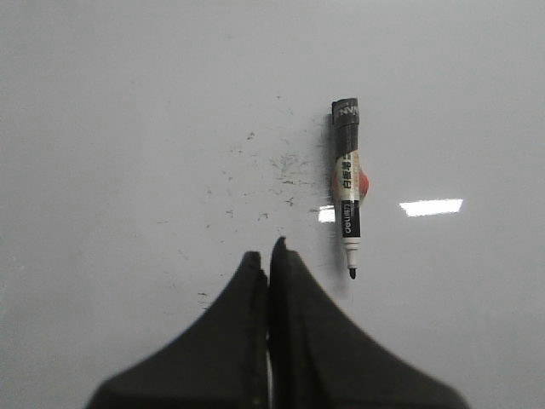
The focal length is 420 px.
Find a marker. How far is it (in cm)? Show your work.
Location: (351, 183)
Endpoints: (350, 98), (350, 275)
Size in pixels = 275 - 98 = 177 px
Real size ≈ 13.6 cm
Distance from the camera = focal length · real size / size in pixels = 420 · 13.6 / 177 = 32.3 cm
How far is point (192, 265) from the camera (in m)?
0.34
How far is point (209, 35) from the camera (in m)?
0.36
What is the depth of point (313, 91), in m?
0.35
